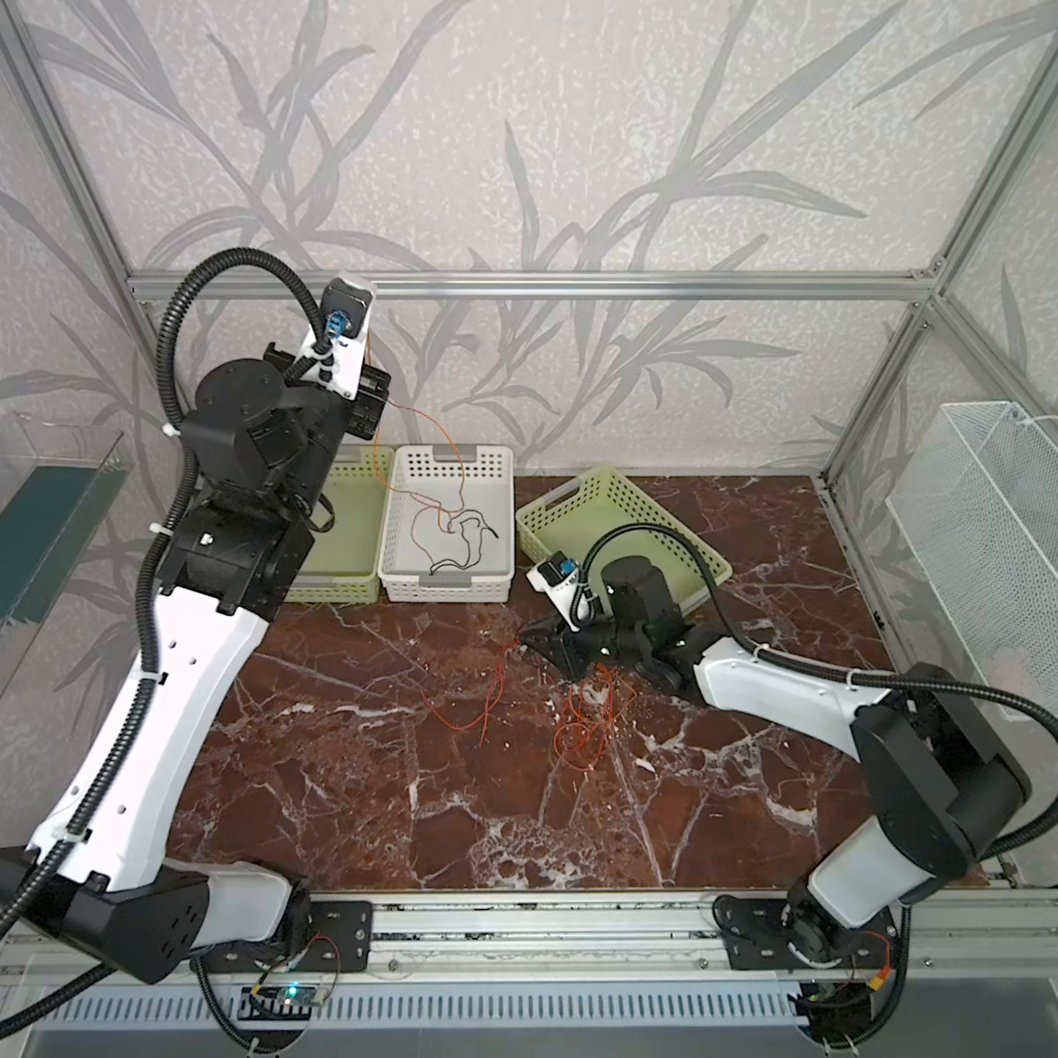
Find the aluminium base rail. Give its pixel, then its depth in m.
(957, 937), 0.765 m
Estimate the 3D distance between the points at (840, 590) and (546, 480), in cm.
54.2
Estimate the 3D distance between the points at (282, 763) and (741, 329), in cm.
96.4
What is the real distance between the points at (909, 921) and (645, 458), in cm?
78.8
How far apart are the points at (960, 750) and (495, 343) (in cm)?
83.3
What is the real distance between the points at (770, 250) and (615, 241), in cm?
23.0
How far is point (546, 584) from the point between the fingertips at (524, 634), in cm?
11.5
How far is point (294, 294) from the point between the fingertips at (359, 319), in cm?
16.6
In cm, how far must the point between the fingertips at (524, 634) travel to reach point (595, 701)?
17.1
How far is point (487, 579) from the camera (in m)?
0.994
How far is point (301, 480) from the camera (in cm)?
48.6
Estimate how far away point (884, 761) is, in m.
0.465
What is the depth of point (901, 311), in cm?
102.5
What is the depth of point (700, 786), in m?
0.869
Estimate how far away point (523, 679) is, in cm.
96.7
